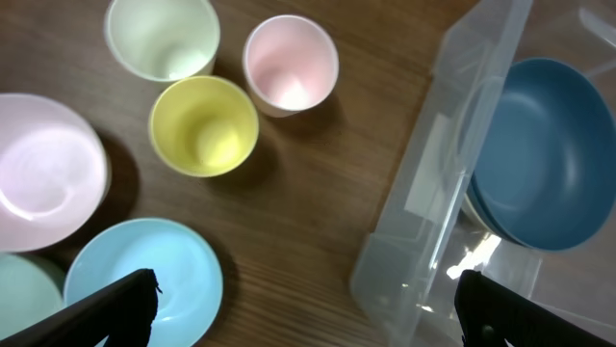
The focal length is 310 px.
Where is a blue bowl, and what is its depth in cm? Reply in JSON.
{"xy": [542, 182], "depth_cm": 37.8}
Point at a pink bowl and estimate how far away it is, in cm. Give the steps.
Pixel: (54, 170)
Edge pixels: (54, 101), (54, 242)
Size in pixels = 242 − 101 = 141 px
Physical size ≈ 11.6 cm
Depth = focal length × physical size / size in pixels = 310 × 11.6 / 141 = 25.5 cm
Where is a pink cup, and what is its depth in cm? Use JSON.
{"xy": [290, 62], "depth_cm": 31.7}
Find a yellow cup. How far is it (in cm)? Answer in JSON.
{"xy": [204, 119], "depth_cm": 30.6}
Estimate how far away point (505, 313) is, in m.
0.072
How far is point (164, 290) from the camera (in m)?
0.297
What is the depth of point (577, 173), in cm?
36.8
